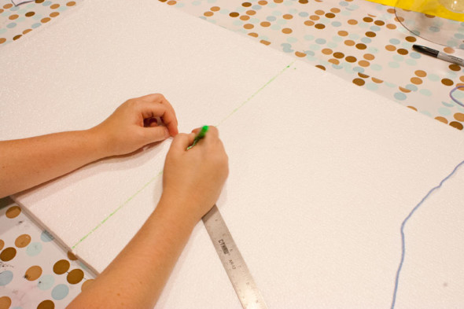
To grasp the metal ruler, the gripper must open about 3 centimeters.
The metal ruler lies at roughly 59 centimeters from the camera.
